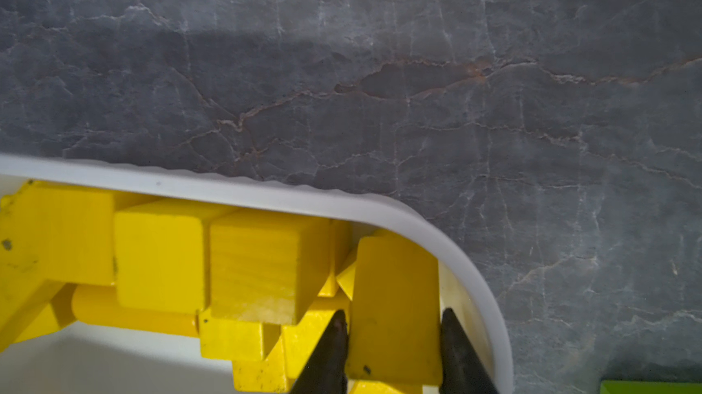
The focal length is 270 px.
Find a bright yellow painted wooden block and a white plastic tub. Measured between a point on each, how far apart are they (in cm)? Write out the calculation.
Bright yellow painted wooden block: at (393, 332), depth ≈ 8.1 cm
White plastic tub: at (89, 373), depth ≈ 16.2 cm
Gap across the image ≈ 19.0 cm
Depth gap = 16.2 - 8.1 = 8.1 cm
Total distance = sqrt(gap across the image^2 + depth gap^2) = sqrt(19.0^2 + 8.1^2) = 20.7 cm
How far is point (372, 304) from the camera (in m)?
0.084
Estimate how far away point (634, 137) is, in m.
0.131
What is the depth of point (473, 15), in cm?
13.1
